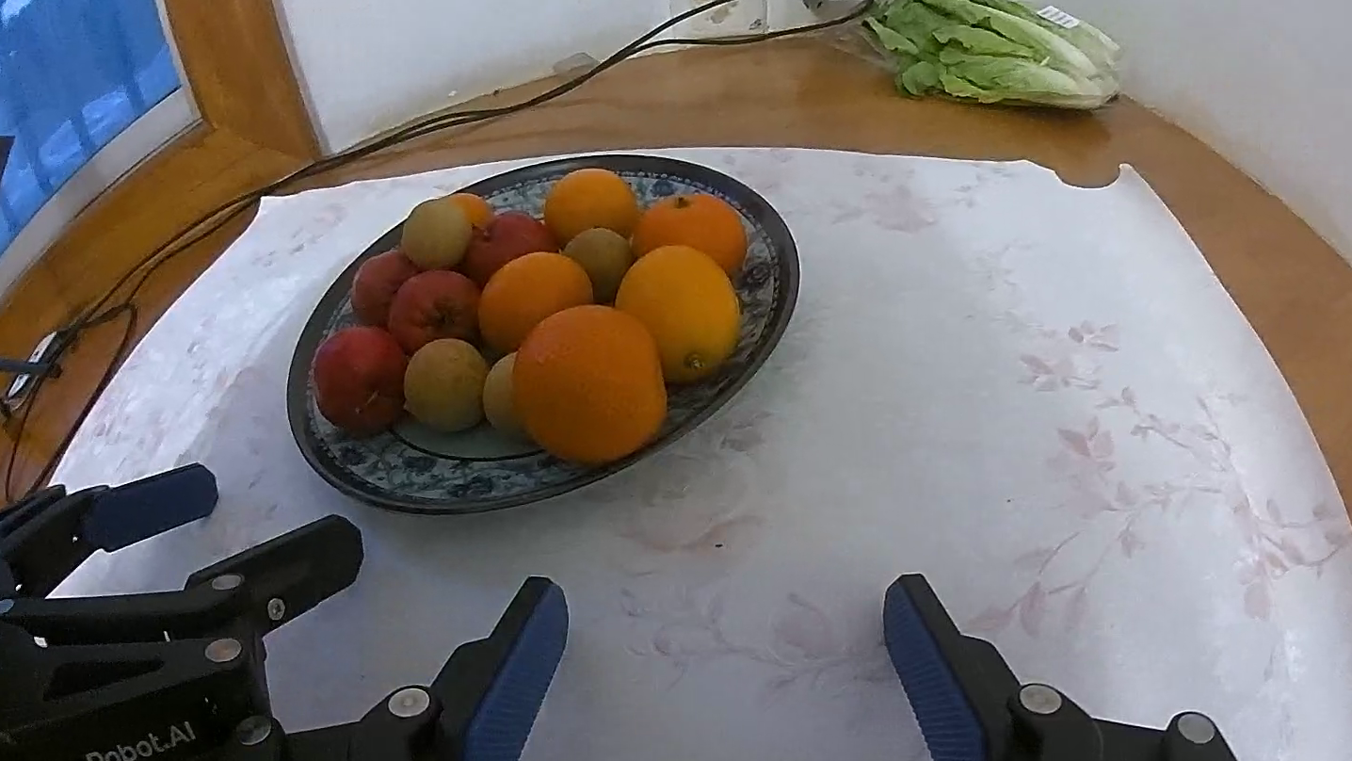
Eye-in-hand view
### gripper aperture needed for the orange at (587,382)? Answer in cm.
3.3

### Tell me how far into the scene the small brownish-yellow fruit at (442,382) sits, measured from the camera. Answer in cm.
14.0

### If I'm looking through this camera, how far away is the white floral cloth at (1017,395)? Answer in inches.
6.2

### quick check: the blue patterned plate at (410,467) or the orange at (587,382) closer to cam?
orange

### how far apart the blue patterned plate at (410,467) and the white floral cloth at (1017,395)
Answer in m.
0.175

